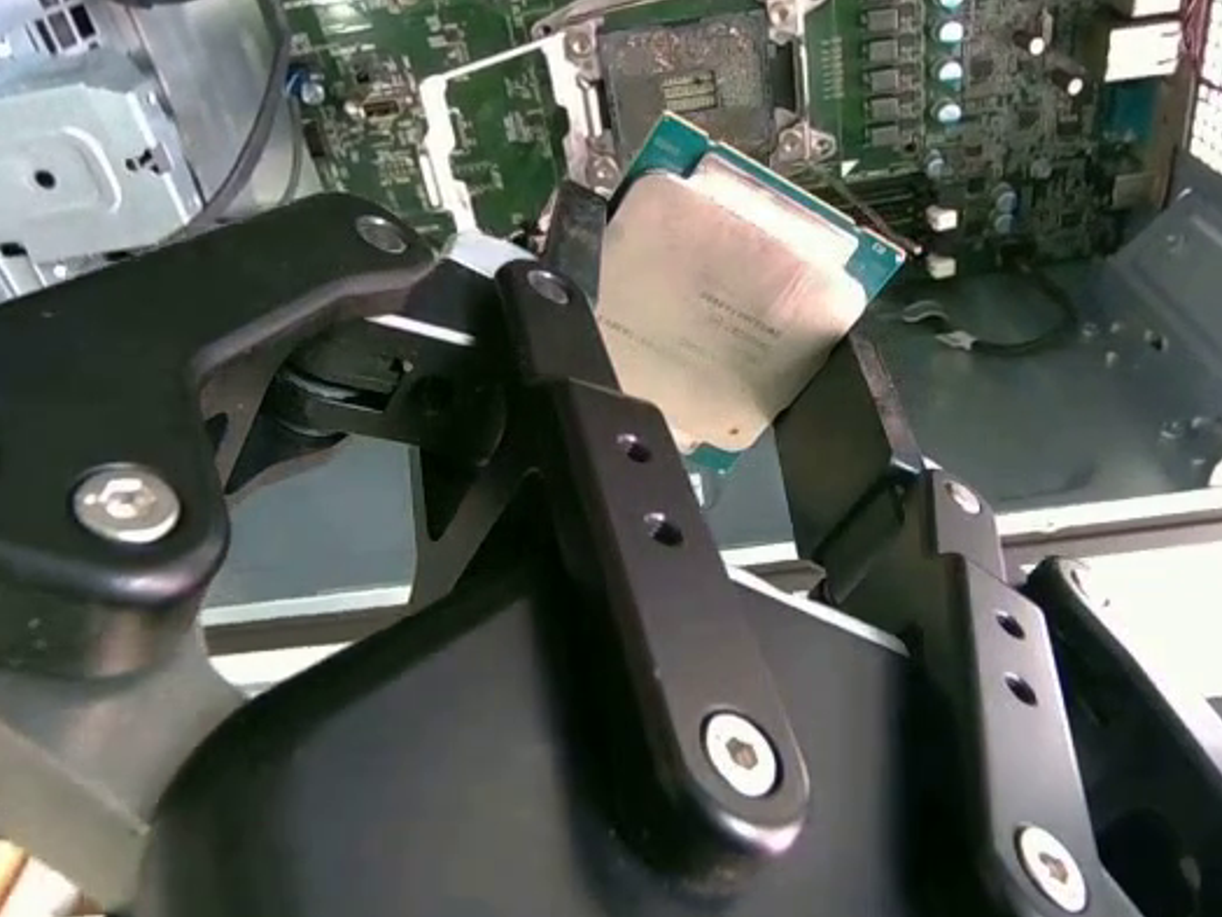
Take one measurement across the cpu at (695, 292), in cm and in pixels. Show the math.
True span ~ 4.2 cm
Opposite edges: (601, 236), (819, 367)
Span in pixels = sqrt((819 - 601)**2 + (367 - 236)**2) = 254 px
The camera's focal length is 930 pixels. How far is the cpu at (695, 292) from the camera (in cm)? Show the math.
Distance = focal length * true span / span in pixels = 930 * 4.2 / 254 = 15.4 cm
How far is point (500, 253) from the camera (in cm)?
12.3
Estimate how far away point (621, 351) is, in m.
0.150
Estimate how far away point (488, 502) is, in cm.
9.5
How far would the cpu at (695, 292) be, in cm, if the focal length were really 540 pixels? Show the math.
Distance = focal length * true span / span in pixels = 540 * 4.2 / 254 = 8.9 cm
